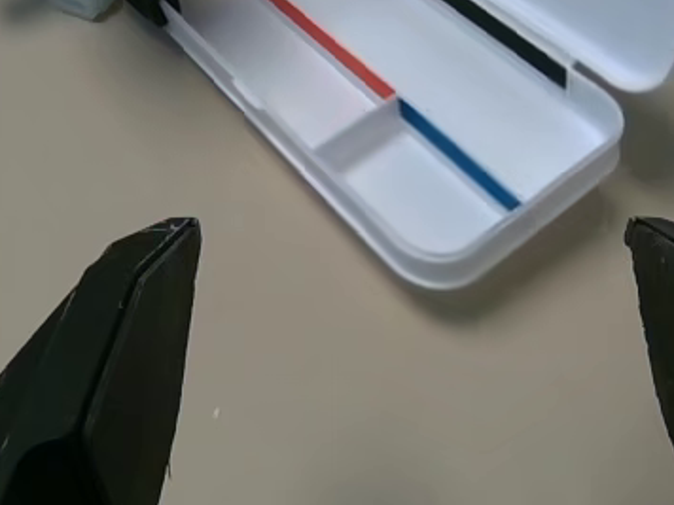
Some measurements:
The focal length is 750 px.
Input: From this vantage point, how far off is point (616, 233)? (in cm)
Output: I'd say 25.3 cm.
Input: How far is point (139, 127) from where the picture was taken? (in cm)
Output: Depth: 26.8 cm.
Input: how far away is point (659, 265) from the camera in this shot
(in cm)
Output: 11.1 cm.
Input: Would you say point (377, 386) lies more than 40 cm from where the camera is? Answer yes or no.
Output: No
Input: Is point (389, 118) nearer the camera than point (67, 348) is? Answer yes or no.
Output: No
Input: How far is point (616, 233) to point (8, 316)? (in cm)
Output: Approximately 19.8 cm.
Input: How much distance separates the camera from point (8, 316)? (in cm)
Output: Looks like 23.0 cm.
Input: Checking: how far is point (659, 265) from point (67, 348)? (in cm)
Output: It's about 8.3 cm.
